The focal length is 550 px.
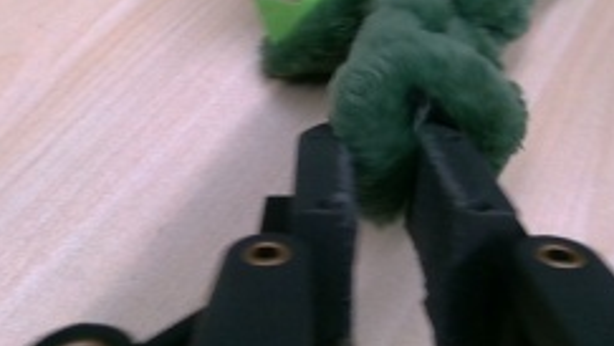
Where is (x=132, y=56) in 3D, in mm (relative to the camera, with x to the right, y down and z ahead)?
(-52, -35, 163)

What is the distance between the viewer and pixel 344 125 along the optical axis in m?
0.098

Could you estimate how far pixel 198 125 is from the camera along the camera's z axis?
0.516 feet

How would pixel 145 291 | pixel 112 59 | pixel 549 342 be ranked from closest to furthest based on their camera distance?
1. pixel 549 342
2. pixel 145 291
3. pixel 112 59

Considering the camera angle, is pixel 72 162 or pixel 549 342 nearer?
pixel 549 342

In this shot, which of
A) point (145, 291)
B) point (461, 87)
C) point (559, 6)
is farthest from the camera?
point (559, 6)

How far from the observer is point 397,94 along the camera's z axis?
0.097m

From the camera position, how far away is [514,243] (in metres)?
0.074

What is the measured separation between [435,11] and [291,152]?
2.45 inches

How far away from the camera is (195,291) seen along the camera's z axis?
0.462 ft

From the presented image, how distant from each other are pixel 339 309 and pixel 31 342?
0.294 feet

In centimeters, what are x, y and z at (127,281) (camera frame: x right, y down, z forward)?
(-4.4, 2.7, 14.0)

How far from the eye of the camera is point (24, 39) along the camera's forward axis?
161 mm

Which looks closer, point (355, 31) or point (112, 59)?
point (355, 31)

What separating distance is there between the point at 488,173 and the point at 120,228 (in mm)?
98

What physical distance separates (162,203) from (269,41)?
0.057 m

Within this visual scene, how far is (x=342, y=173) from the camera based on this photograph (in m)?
0.088

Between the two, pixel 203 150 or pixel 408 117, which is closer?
pixel 408 117

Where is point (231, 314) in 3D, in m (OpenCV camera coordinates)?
(-0.008, 0.015, 0.062)

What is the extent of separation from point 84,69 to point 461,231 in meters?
0.126

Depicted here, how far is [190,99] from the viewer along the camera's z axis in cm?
16.0

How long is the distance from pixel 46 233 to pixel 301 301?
10.1 cm

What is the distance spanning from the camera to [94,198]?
14.6 centimetres
